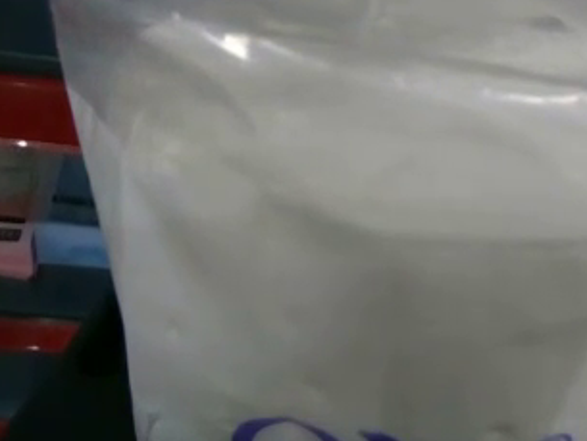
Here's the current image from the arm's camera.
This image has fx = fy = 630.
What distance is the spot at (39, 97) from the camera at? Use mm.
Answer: 312 millimeters
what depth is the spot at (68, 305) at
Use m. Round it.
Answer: 0.69 meters
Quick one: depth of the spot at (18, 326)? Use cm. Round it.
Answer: 68 centimeters
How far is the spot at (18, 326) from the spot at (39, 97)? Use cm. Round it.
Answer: 44 centimeters
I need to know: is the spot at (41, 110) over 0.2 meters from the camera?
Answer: yes
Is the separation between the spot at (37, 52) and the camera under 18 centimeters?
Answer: no
